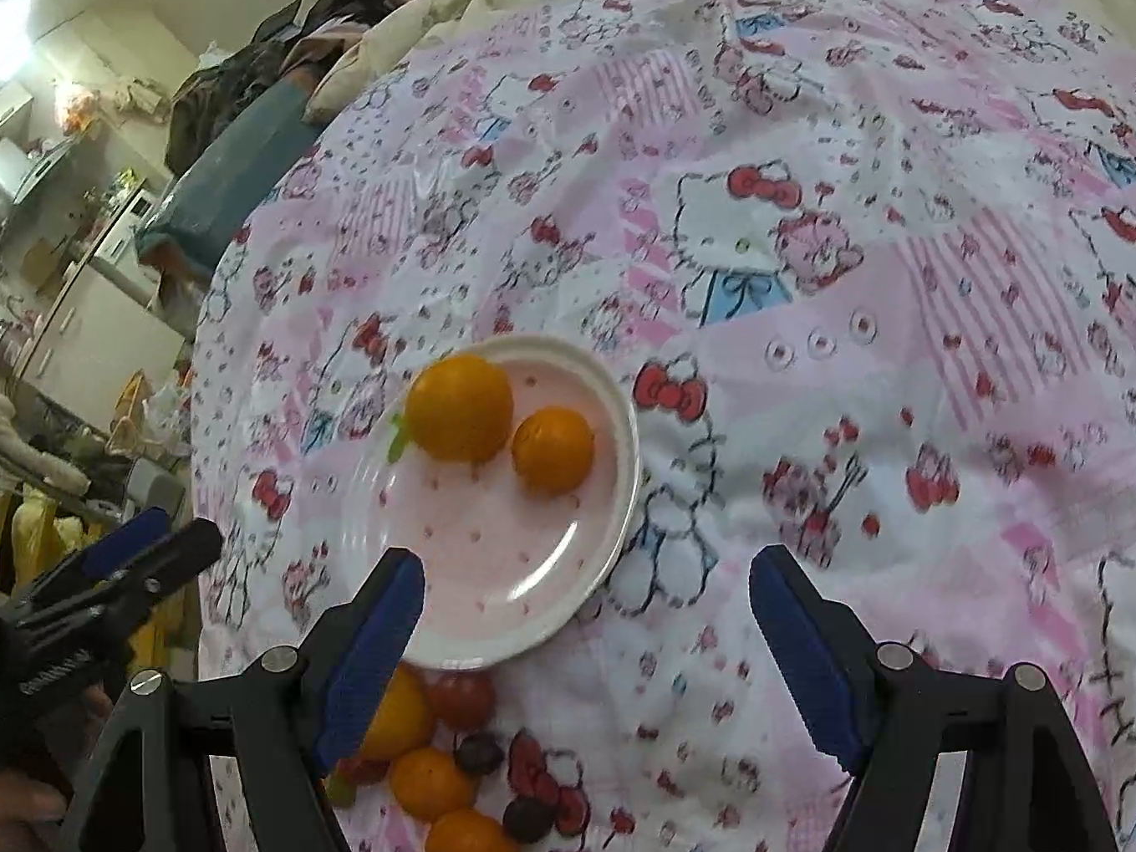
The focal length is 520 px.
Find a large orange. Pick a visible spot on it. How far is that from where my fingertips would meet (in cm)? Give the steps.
Where the fingertips would meet: pixel (591, 562), depth: about 12.9 cm
Large orange: pixel (461, 400), depth: about 27.7 cm
Ahead = object depth - fingertip depth = 27.7 - 12.9 = 14.8 cm
Right of the fingertips: about -7.0 cm
Down from the fingertips: about -4.7 cm
Total distance = sqrt(ahead^2 + right^2 + down^2) = sqrt(14.8^2 + (-7.0)^2 + (-4.7)^2) = 17.0 cm
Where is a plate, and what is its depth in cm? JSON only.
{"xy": [511, 558], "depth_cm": 27.0}
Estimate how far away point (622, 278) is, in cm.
32.0
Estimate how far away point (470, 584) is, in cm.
27.2
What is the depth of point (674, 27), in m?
0.382
